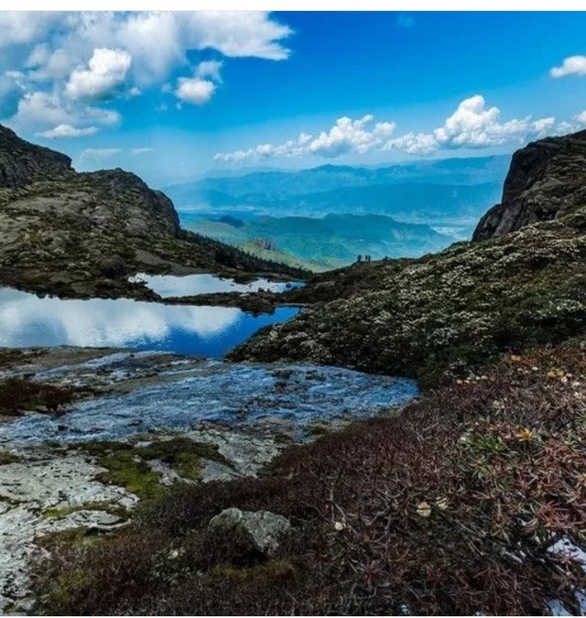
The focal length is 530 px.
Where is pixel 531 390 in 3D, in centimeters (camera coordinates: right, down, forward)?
(429, 147, 951)

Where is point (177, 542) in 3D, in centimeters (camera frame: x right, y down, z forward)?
(-227, 458, 1037)

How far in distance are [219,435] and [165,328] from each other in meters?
51.2

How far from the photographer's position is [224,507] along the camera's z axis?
1285cm

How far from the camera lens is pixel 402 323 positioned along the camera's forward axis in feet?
128

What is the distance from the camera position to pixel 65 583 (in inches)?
373

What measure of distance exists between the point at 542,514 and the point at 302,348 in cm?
3650

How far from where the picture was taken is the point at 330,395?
1192 inches

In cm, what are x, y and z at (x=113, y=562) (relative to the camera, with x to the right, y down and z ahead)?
(-321, 454, 947)

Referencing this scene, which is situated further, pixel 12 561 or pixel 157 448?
pixel 157 448

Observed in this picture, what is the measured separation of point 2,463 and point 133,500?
20.8 feet

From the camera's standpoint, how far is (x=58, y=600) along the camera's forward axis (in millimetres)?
9008

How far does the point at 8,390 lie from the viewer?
100 ft

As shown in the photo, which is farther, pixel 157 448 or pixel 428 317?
pixel 428 317

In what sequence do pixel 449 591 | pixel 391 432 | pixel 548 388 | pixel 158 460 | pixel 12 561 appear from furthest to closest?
1. pixel 158 460
2. pixel 391 432
3. pixel 12 561
4. pixel 548 388
5. pixel 449 591

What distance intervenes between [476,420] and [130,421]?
20.7 metres

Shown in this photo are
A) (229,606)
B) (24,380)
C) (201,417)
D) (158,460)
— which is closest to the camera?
(229,606)

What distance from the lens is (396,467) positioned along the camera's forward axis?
24.7ft

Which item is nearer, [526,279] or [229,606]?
[229,606]

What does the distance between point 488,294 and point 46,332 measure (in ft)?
186

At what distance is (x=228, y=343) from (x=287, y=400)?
36352 millimetres

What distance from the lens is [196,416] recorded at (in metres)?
26.8

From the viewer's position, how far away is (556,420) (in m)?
7.68
